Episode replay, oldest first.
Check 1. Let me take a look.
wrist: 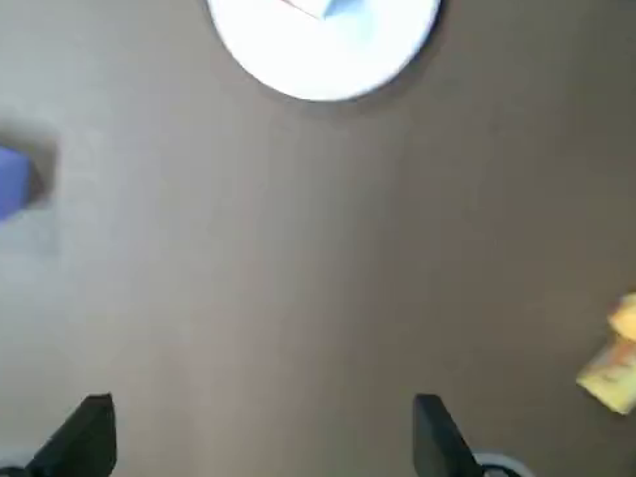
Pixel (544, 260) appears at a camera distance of 50.4 centimeters.
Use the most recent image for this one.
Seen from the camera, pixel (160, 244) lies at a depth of 50.0 centimeters.
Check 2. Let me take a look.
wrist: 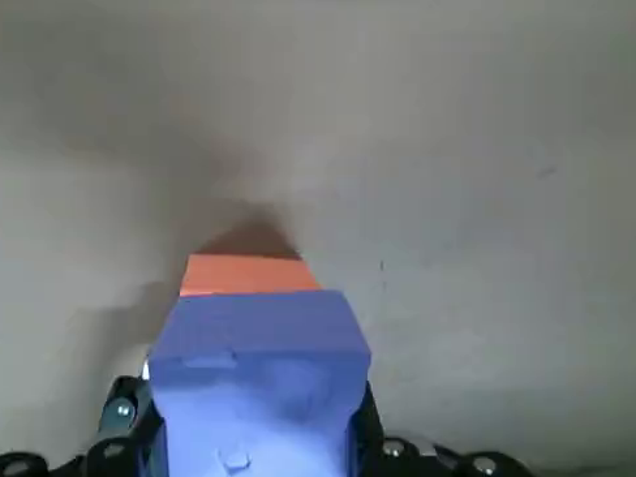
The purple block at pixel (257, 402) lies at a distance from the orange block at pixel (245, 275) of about 10.1 centimeters.
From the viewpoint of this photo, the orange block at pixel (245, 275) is 22.7 centimeters away.
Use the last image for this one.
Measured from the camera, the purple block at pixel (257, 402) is 13.0 centimeters away.
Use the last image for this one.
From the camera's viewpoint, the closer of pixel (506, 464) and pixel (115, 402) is pixel (506, 464).
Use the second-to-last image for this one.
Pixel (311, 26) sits 42.0 centimeters from the camera.
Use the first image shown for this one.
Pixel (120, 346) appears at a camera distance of 54.3 centimeters.
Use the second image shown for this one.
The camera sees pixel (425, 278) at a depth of 28.3 centimeters.
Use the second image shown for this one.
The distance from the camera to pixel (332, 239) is 26.9 centimeters.
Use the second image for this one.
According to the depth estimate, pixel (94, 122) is 23.7 centimeters from the camera.
